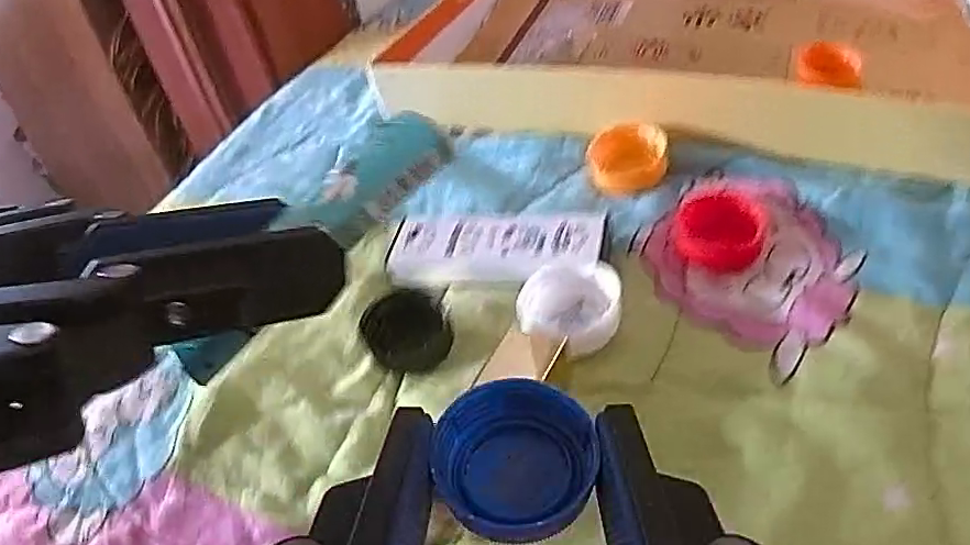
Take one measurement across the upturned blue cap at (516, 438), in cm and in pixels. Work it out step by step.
Real span: about 3.0 cm
Opposite edges: (506, 543), (523, 377)
Span in pixels = sqrt((523 - 506)^2 + (543 - 377)^2) = 167 px
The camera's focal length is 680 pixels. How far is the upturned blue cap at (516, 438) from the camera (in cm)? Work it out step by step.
Depth = focal length * real span / span in pixels = 680 * 3.0 / 167 = 12.2 cm
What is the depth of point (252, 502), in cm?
18.2
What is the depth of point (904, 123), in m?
0.214
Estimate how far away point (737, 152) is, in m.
0.253
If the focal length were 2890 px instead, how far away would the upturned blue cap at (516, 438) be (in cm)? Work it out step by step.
Depth = focal length * real span / span in pixels = 2890 * 3.0 / 167 = 51.9 cm
